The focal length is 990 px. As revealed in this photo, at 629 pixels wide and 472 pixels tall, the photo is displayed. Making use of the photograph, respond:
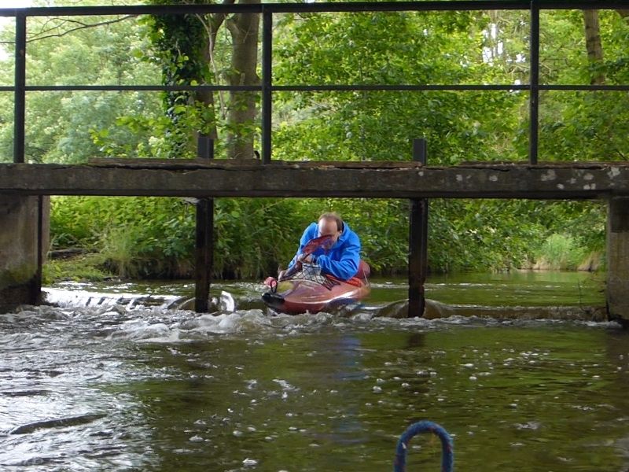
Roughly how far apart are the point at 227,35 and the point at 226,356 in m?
23.2

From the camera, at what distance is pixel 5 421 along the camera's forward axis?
214 inches

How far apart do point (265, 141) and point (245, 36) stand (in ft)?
32.8

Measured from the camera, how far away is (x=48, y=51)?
38344mm

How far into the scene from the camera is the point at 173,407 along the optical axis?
19.5 ft

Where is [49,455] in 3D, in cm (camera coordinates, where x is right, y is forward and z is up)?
(-126, 473, -104)

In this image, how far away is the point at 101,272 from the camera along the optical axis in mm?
18156

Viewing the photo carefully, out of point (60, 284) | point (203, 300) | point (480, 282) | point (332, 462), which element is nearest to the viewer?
point (332, 462)

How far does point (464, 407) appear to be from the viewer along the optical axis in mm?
6023

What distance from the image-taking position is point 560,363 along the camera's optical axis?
7.93m

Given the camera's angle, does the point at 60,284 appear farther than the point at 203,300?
Yes

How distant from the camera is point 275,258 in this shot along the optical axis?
749 inches

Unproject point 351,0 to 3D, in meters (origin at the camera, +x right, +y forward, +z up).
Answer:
(0.85, 22.61, 5.36)

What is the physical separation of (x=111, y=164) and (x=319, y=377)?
170 inches

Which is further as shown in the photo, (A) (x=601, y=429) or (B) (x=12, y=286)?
(B) (x=12, y=286)

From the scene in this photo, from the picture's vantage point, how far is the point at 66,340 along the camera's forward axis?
9.20 m

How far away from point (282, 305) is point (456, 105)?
9716 millimetres

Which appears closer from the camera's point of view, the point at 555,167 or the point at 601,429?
the point at 601,429

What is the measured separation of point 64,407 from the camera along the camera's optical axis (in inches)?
229

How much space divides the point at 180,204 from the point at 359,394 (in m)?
12.8

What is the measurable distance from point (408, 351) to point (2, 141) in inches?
1211

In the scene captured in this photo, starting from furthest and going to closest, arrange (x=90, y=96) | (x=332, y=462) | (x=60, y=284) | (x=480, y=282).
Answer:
(x=90, y=96)
(x=480, y=282)
(x=60, y=284)
(x=332, y=462)

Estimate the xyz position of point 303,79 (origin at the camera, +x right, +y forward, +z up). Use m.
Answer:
(-0.24, 21.03, 3.32)
